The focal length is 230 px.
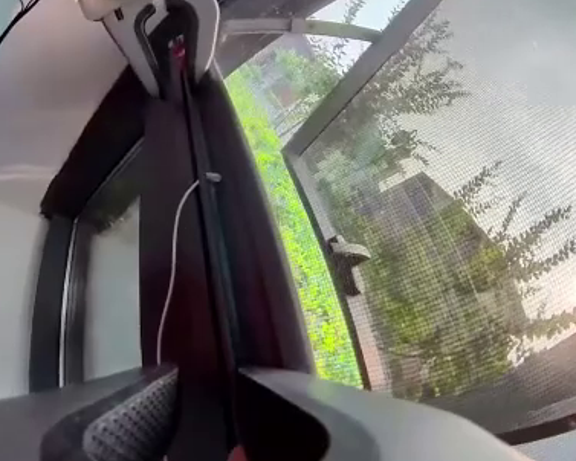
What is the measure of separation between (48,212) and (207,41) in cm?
74.7

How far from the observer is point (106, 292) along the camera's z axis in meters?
0.561

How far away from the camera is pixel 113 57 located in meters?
0.294

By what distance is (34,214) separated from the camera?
0.458 metres

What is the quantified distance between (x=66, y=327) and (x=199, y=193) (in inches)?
25.99

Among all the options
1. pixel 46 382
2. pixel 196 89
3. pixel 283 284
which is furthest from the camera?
pixel 46 382

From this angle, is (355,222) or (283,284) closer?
(283,284)

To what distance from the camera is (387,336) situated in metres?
0.413

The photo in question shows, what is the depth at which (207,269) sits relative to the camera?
0.122 metres

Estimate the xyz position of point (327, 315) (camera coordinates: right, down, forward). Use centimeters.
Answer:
(7.9, 15.6, 43.8)

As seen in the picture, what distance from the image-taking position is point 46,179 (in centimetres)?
40.4

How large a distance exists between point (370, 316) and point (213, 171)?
40.6 centimetres

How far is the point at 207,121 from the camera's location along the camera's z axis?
0.555ft

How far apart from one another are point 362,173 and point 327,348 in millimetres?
353

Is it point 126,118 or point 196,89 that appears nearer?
point 196,89

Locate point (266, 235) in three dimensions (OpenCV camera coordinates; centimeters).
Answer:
(-1.1, 0.3, 12.9)

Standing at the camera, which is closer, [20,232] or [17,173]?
[17,173]

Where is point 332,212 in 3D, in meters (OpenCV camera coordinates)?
(0.098, -0.039, 0.538)

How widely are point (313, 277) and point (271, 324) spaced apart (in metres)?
0.368

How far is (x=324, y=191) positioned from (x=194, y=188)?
17.82 inches

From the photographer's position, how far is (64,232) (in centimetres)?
52.4

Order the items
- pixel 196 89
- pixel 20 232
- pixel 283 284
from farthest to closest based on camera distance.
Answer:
pixel 20 232 > pixel 196 89 > pixel 283 284

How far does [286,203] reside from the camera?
554 millimetres
